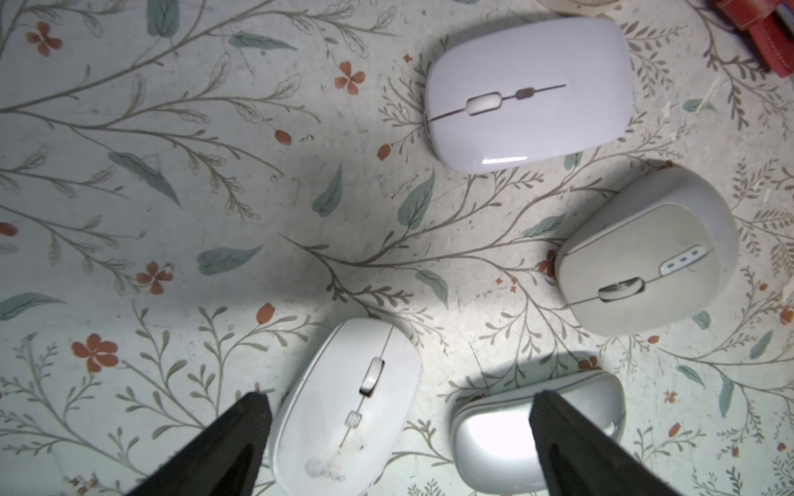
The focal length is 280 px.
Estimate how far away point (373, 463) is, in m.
0.14
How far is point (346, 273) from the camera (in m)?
0.15
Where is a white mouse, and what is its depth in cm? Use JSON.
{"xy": [530, 97], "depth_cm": 12.5}
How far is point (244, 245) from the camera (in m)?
0.14
